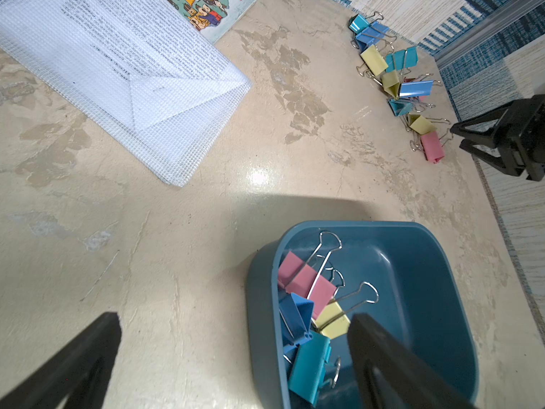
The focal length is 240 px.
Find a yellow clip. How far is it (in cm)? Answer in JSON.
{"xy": [376, 63], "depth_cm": 46.1}
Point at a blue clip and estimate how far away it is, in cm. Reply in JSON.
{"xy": [295, 306], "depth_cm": 20.6}
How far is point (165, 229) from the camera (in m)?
0.21
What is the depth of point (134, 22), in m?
0.25
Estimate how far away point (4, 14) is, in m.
0.20
